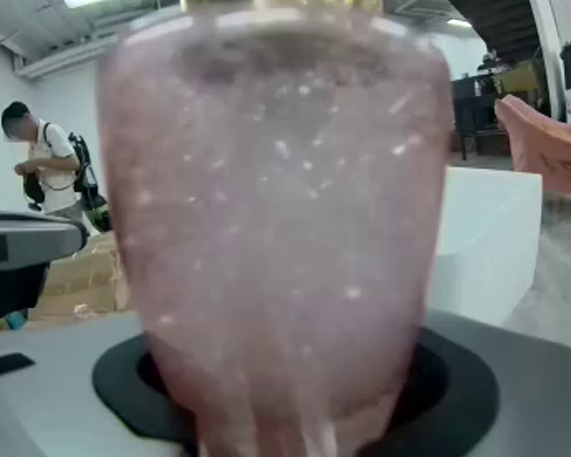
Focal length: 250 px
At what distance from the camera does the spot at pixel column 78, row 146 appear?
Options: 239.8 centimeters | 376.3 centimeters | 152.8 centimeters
152.8 centimeters

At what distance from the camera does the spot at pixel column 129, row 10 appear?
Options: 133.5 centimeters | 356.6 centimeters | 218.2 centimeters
218.2 centimeters

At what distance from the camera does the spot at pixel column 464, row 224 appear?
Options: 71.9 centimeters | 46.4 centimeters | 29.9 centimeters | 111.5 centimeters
71.9 centimeters

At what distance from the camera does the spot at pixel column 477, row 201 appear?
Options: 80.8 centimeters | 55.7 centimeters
80.8 centimeters

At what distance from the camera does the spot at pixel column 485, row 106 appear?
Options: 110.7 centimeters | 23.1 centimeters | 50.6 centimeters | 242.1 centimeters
242.1 centimeters

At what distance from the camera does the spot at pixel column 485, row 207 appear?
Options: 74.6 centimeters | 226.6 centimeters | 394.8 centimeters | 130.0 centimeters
74.6 centimeters

